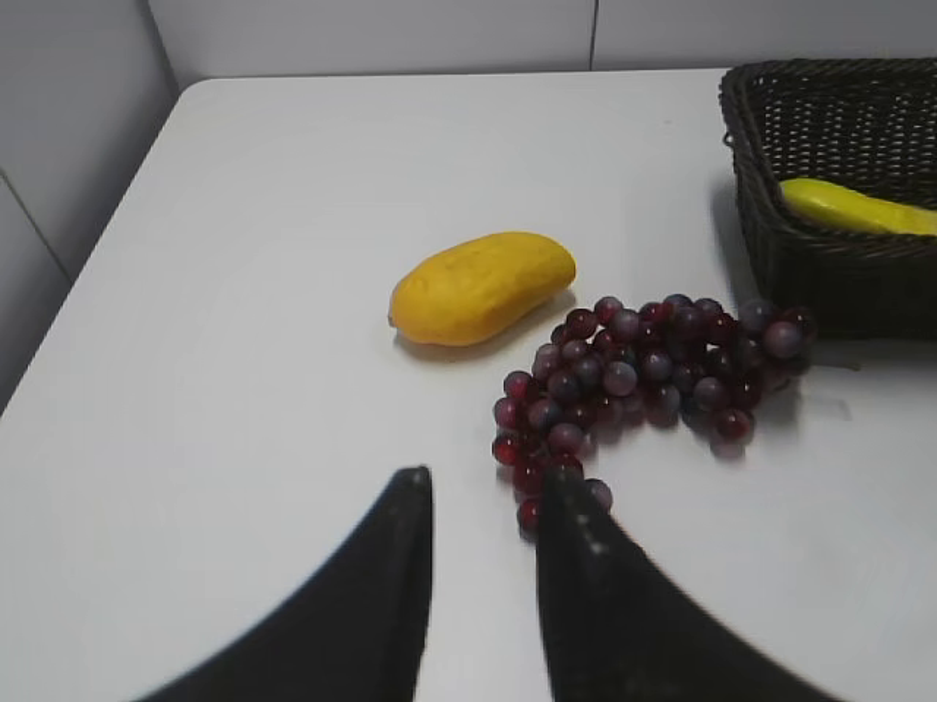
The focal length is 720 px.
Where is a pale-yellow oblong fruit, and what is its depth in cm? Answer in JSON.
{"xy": [483, 287], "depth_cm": 41.2}
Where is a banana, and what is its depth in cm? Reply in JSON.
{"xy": [857, 209], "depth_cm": 46.3}
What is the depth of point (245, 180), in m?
0.564
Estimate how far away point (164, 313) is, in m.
0.461
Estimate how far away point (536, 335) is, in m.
0.449
